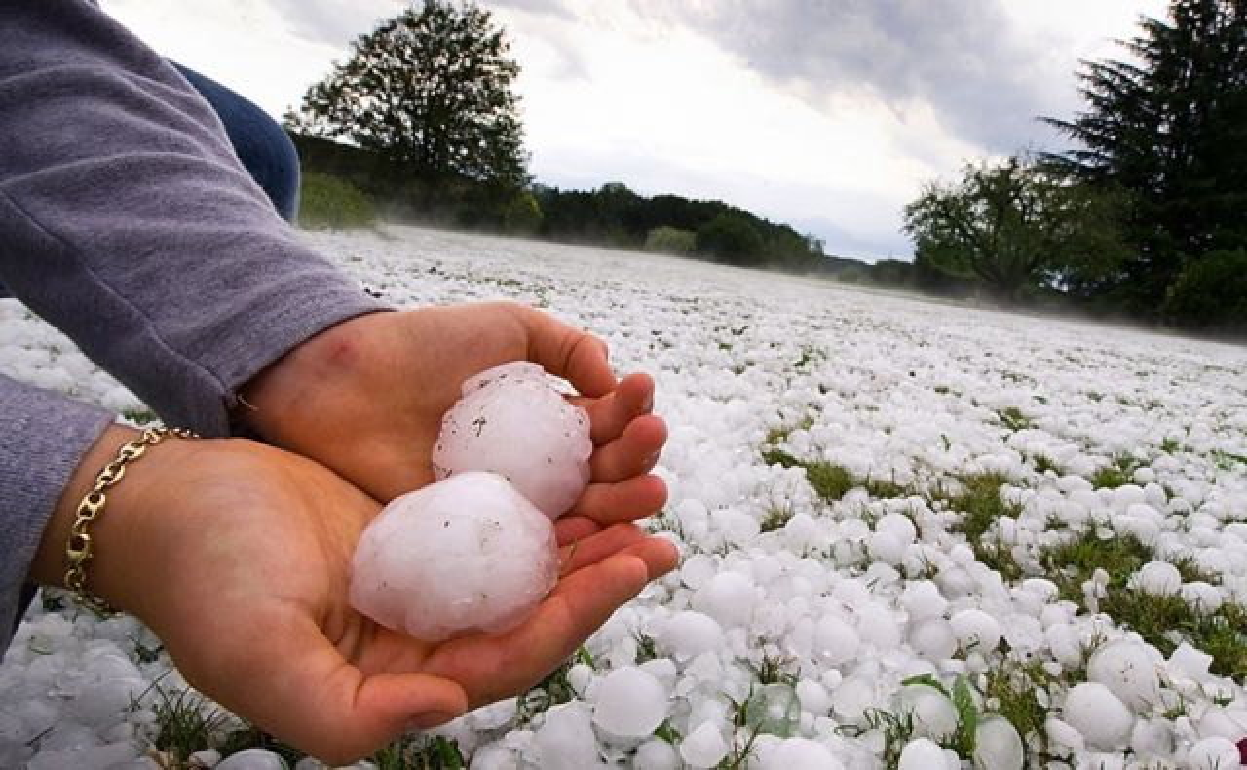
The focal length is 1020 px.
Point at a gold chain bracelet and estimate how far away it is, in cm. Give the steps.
Position in the image: (96, 509)
Endpoints: (69, 587), (151, 427)
Span in pixels = √((151 − 69)² + (587 − 427)²) = 180 px
Real span ≈ 5.8 cm
Distance = focal length × real span / span in pixels = 1020 × 5.8 / 180 = 32.9 cm
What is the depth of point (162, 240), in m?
0.43
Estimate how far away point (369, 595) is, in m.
0.35
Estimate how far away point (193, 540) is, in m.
0.32
